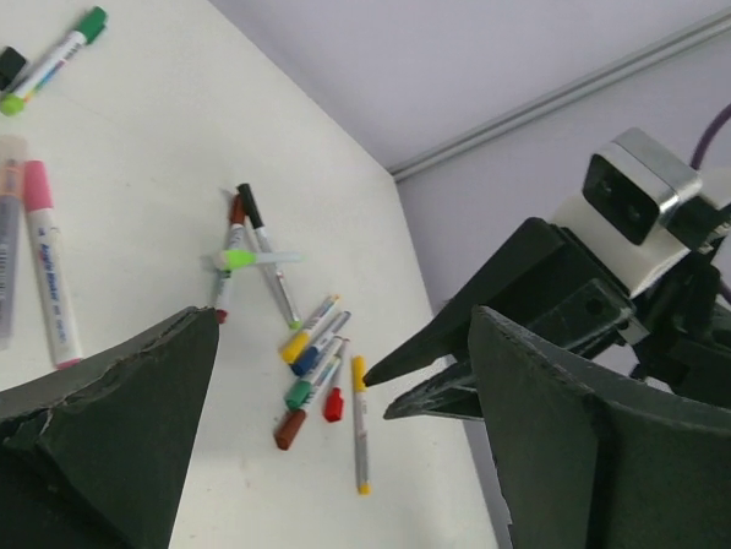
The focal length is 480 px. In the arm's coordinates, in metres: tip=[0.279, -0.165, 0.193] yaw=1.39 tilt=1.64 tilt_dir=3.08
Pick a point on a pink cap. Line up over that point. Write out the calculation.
Pink cap: at (38, 199)
Spot straight below the gripper: (11, 449)
Offset right in the picture ≈ -0.058 m (as if seen from straight overhead; perspective puts the point's pixel right of the landing spot)
Offset up in the picture ≈ 0.116 m
Picture right, in the arm's axes = (cos(yaw), sin(yaw)) = (cos(1.39), sin(1.39)) = (0.180, 0.984)
Picture up, in the arm's axes = (-sin(yaw), cos(yaw)) = (-0.984, 0.180)
Move = offset right × picture right + offset up × picture up = -0.058 × (0.180, 0.984) + 0.116 × (-0.984, 0.180) = (-0.125, -0.036) m
Target = tip + move = (0.279, -0.165) + (-0.125, -0.036) = (0.154, -0.201) m
Length of the move = √((-0.125)² + (-0.036)²) = 0.130 m
Lined up to begin with (within 0.02 m)? 0.130 ≥ 0.02, so no
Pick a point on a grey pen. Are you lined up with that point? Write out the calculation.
Grey pen: at (9, 151)
Spot straight below the gripper: (11, 449)
Offset right in the picture ≈ -0.083 m
Offset up in the picture ≈ 0.130 m
Picture right, in the arm's axes = (cos(yaw), sin(yaw)) = (cos(1.39), sin(1.39)) = (0.180, 0.984)
Picture up, in the arm's axes = (-sin(yaw), cos(yaw)) = (-0.984, 0.180)
Move = offset right × picture right + offset up × picture up = -0.083 × (0.180, 0.984) + 0.130 × (-0.984, 0.180) = (-0.143, -0.058) m
Target = tip + move = (0.279, -0.165) + (-0.143, -0.058) = (0.136, -0.223) m
Length of the move = √((-0.143)² + (-0.058)²) = 0.154 m
Lined up (within 0.02 m)? 0.154 ≥ 0.02, so no
